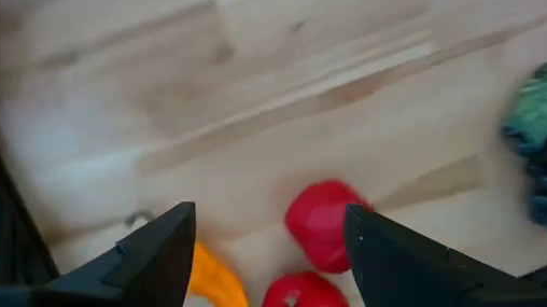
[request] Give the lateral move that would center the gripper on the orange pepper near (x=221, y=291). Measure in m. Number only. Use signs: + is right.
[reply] -0.028
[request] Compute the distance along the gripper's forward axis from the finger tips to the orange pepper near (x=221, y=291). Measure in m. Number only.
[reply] 0.117
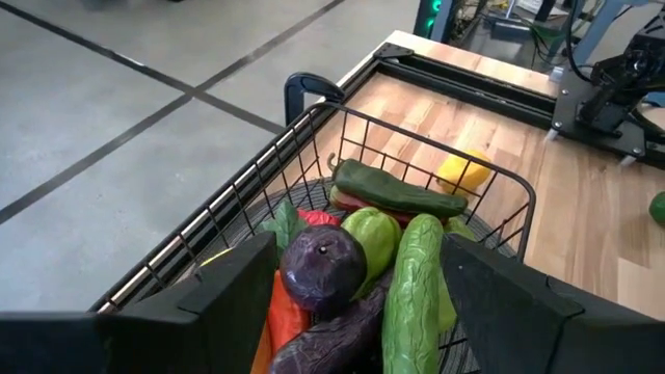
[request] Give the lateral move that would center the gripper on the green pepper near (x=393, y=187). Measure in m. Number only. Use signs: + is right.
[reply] 0.045
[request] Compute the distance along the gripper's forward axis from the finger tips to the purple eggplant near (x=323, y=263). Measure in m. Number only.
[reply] 0.115
